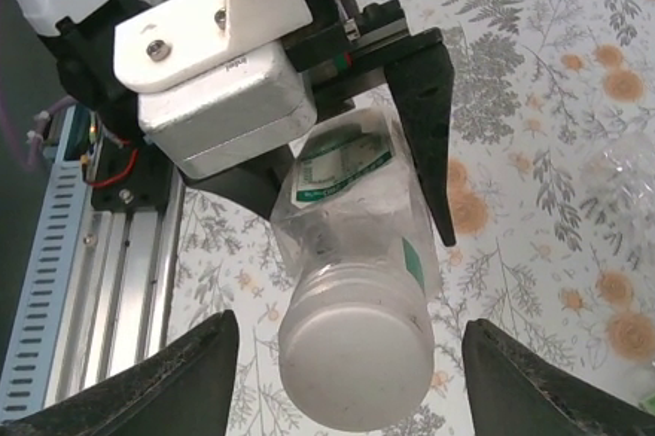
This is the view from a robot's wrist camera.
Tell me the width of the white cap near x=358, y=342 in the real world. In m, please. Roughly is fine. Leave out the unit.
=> 0.04
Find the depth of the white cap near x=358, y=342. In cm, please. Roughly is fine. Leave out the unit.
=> 14
